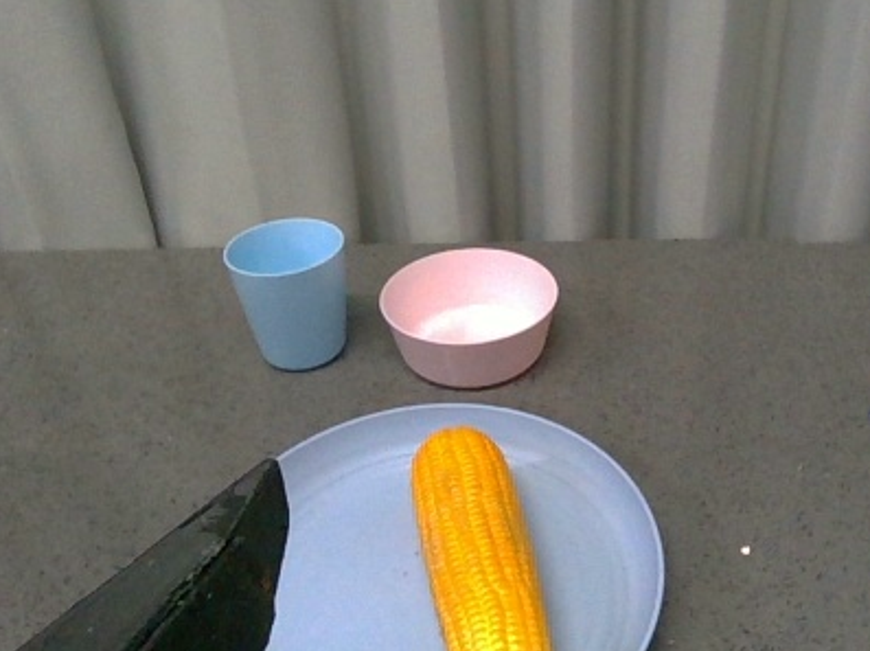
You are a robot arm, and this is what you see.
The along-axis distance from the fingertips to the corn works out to 20.3 centimetres.
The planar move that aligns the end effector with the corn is 4.3 centimetres left and 22.5 centimetres down.
